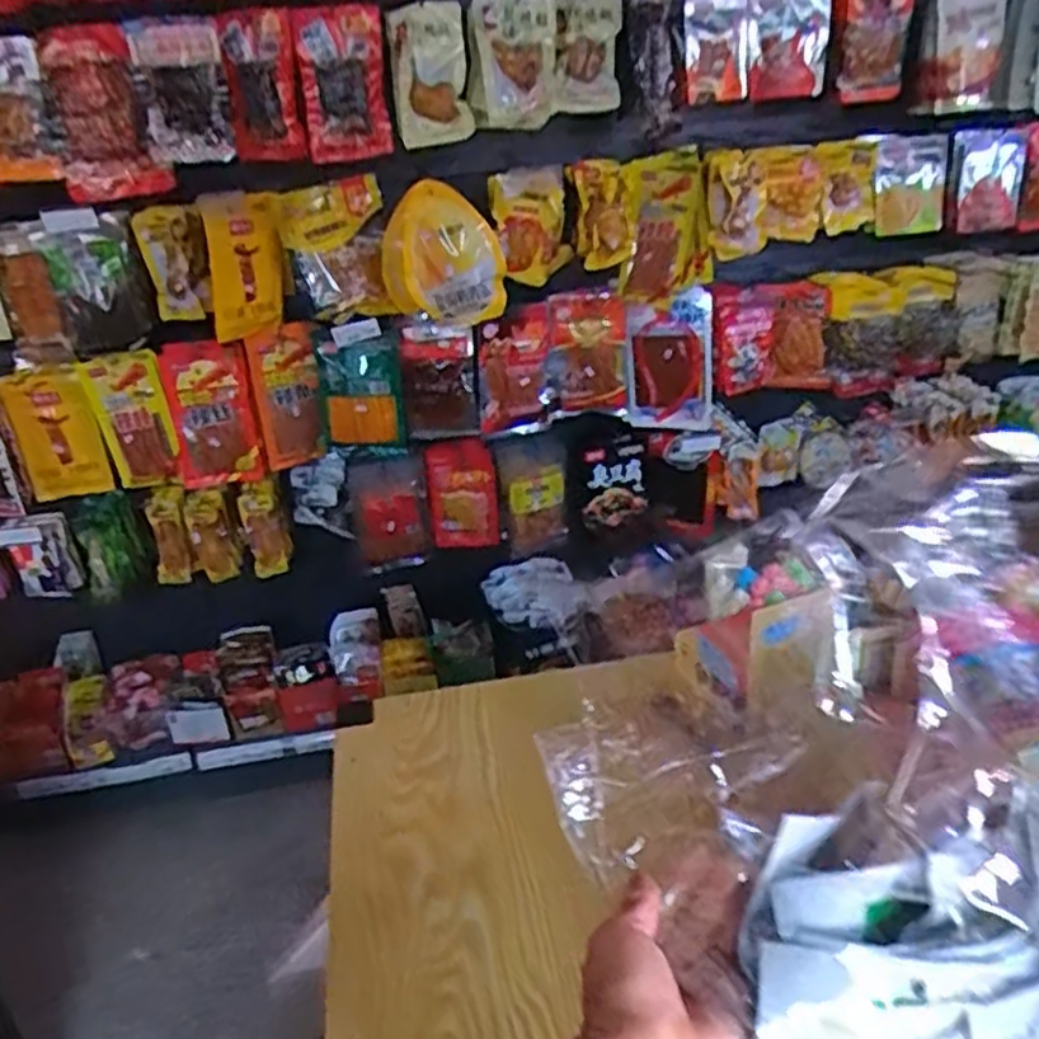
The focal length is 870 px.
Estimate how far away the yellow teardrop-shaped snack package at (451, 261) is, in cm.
176.9
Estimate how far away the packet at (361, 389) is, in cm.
180.2
